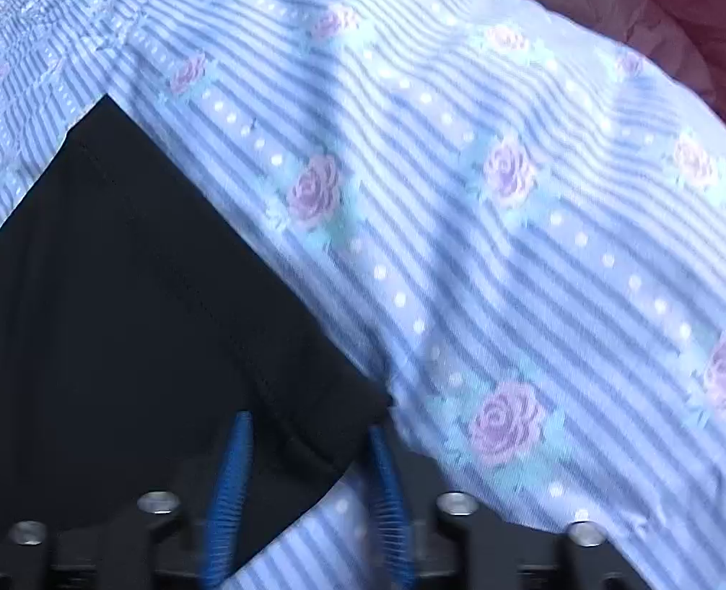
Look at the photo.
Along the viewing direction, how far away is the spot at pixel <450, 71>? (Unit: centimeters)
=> 13.8 cm, roughly.
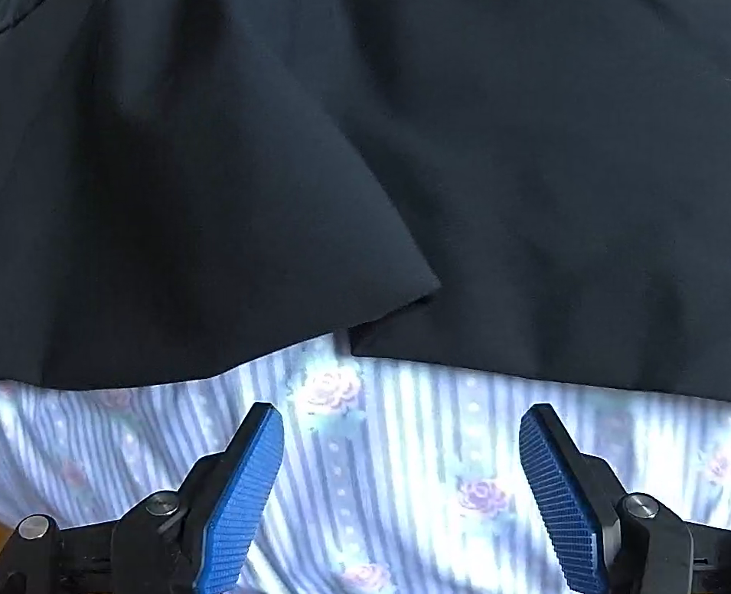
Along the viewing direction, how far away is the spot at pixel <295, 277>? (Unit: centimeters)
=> 12.2 cm, roughly.
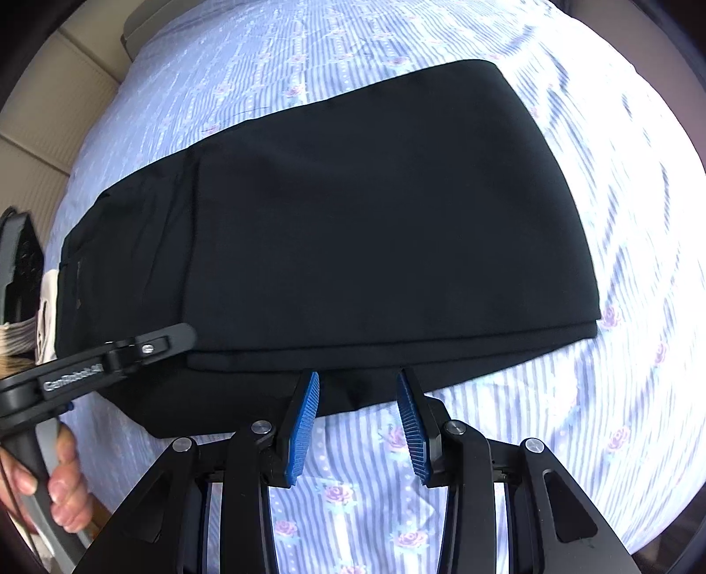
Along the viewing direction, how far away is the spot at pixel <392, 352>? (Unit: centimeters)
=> 15.1 cm, roughly.
